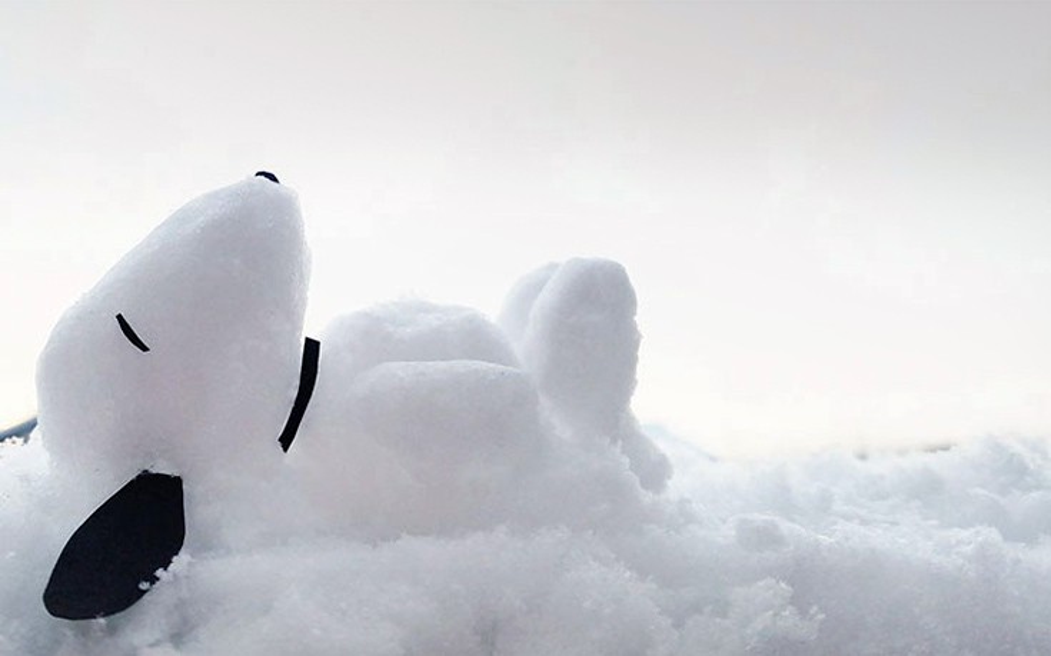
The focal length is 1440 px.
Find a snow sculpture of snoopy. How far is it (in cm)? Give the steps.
Position in the image: (175, 390)
Endpoints: (80, 618), (265, 172)
Span in pixels = √((265 - 80)² + (618 - 172)²) = 483 px
Physical span ≈ 17.2 cm
Distance from the camera = focal length × physical span / span in pixels = 1440 × 17.2 / 483 = 51.3 cm
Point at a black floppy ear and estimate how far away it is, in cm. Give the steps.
Position in the image: (119, 549)
Endpoints: (57, 616), (182, 479)
Span in pixels = √((182 - 57)² + (616 - 479)²) = 185 px
Physical span ≈ 6.1 cm
Distance from the camera = focal length × physical span / span in pixels = 1440 × 6.1 / 185 = 47.5 cm
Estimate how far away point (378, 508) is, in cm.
50.8
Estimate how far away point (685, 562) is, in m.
0.50
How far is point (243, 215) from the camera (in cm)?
52.6
